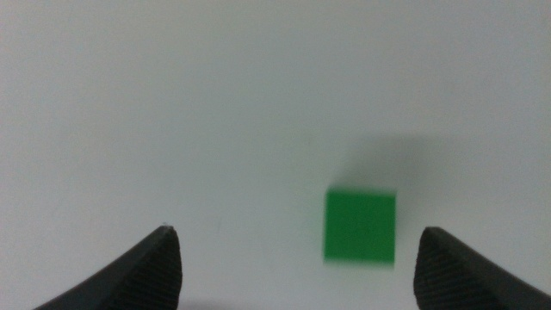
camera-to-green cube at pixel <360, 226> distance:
27.6 cm
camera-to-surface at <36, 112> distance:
35.8 cm
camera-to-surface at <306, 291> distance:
32.2 cm
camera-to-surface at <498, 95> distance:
33.7 cm
